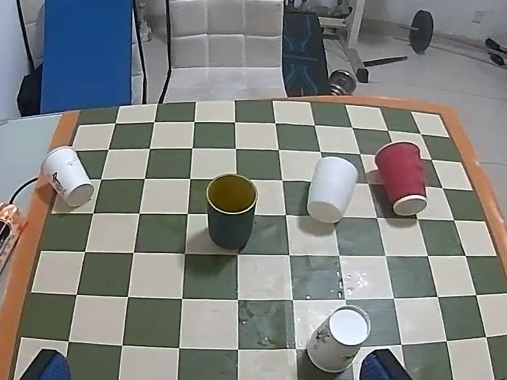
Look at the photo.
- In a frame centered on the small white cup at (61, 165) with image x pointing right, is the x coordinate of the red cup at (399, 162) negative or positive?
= positive
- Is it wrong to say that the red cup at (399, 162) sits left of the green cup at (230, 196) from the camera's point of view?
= yes
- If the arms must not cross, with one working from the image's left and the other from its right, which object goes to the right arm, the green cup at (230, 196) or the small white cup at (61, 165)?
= the green cup
